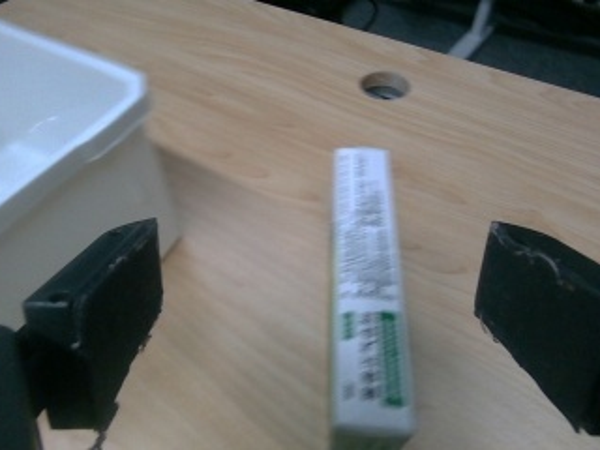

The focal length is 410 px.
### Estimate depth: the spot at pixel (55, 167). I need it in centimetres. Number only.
17.0

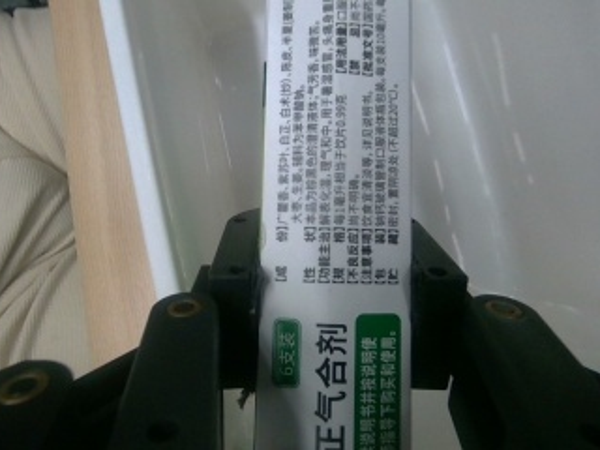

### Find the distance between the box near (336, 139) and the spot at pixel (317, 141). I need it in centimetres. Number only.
0.4

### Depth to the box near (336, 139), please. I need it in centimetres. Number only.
8.3

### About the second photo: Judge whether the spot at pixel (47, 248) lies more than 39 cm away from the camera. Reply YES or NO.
NO

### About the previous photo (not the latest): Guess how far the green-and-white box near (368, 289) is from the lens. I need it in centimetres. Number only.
17.1

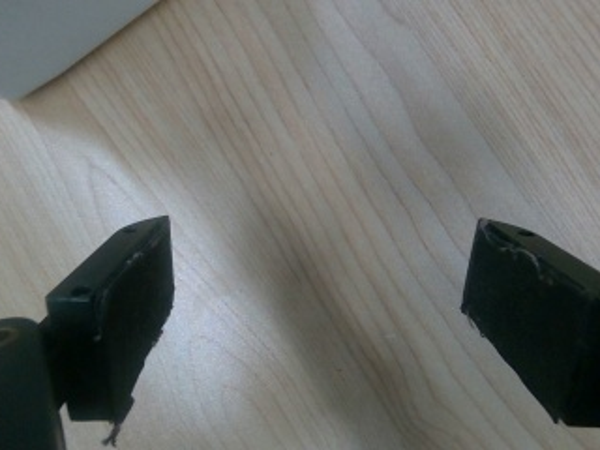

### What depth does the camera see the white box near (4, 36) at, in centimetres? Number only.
11.8

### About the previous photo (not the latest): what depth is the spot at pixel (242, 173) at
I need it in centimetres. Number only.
25.4

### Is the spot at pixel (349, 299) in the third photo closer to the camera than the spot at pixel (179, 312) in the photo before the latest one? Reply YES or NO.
NO

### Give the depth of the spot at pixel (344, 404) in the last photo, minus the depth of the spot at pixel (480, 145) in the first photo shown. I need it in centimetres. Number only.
-21.0

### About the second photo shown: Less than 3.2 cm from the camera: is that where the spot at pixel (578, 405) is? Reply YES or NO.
NO

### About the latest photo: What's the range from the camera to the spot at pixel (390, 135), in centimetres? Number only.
15.4

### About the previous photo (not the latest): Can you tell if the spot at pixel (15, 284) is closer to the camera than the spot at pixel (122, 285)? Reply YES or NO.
NO

